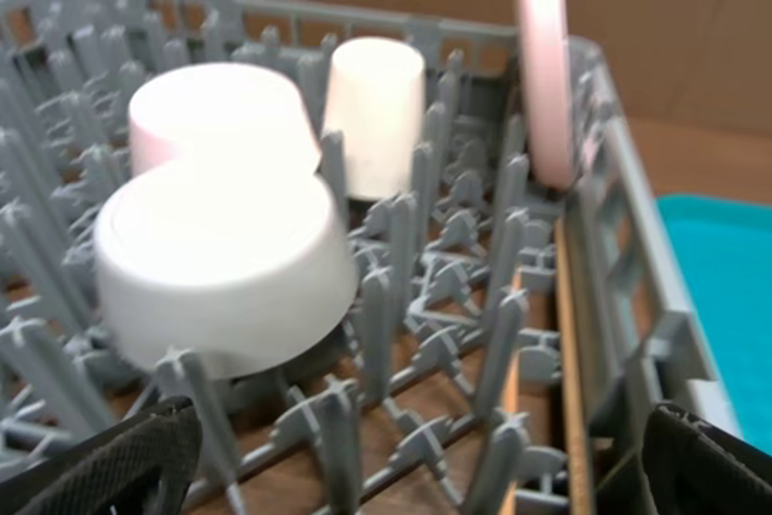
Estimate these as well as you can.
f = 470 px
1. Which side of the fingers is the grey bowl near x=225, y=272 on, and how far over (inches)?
left: 2.8
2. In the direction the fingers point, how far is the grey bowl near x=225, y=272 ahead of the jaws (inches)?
3.1
